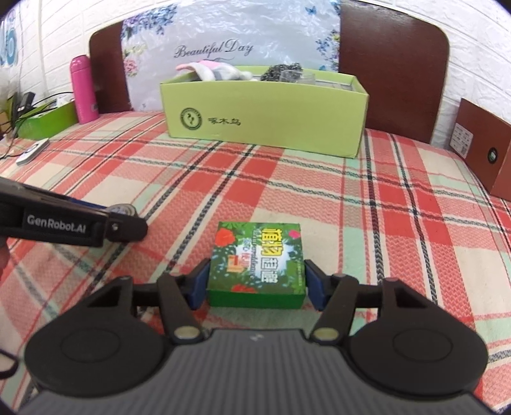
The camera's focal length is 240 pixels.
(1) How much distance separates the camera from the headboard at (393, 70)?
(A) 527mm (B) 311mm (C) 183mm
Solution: (B) 311mm
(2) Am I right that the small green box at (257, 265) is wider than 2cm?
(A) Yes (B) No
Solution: (A) Yes
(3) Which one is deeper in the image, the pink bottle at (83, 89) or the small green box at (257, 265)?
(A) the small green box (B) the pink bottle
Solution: (B) the pink bottle
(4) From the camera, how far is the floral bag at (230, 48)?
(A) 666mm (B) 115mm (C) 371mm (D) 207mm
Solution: (C) 371mm
